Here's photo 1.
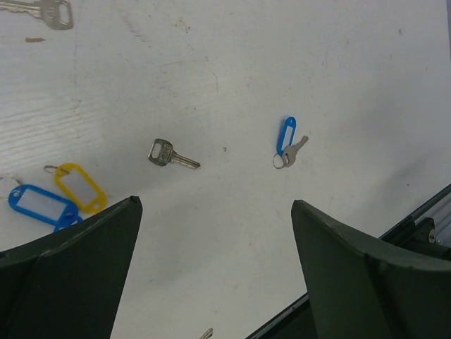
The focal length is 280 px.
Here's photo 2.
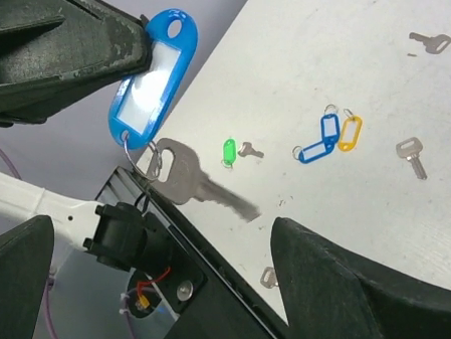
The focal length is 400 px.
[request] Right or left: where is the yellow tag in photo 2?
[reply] Right
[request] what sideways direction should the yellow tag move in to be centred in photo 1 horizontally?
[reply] Right
